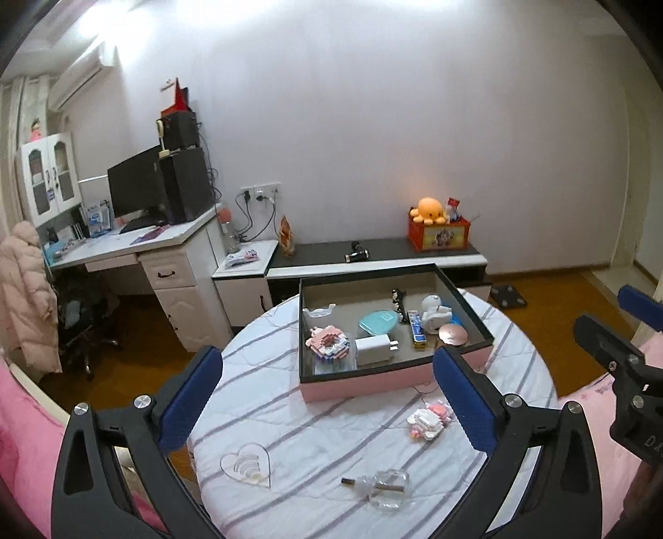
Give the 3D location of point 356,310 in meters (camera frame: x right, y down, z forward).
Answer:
(0.060, 0.072, 0.483)

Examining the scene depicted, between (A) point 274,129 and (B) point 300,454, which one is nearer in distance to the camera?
(B) point 300,454

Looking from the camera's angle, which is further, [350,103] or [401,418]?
[350,103]

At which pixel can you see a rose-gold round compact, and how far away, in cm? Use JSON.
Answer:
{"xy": [452, 334], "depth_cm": 32.8}

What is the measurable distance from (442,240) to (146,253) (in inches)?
60.83

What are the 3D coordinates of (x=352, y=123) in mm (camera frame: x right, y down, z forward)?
(145, -809, 1216)

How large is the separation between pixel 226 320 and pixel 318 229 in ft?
2.511

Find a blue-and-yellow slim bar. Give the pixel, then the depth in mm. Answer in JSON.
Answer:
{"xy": [416, 330], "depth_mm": 396}

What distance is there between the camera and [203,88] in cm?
107.8

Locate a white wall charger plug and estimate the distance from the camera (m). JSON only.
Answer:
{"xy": [374, 350], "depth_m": 0.351}

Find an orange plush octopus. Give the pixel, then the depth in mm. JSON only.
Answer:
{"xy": [430, 210], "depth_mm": 1242}

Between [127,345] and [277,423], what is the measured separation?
1.798 meters

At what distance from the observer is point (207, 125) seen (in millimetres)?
1197

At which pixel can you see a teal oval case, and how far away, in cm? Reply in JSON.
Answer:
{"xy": [377, 324], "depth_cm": 39.2}

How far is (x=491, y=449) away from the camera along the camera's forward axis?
52 mm

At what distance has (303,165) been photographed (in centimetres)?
133.8

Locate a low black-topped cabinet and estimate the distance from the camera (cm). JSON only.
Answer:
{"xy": [389, 251], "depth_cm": 137.5}

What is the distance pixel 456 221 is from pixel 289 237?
3.154ft

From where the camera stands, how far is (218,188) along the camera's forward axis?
4.591 feet

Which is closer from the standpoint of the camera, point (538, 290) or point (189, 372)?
point (189, 372)

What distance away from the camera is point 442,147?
125.0 centimetres

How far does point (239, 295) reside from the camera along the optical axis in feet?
4.305

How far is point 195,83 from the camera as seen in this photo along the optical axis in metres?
1.059
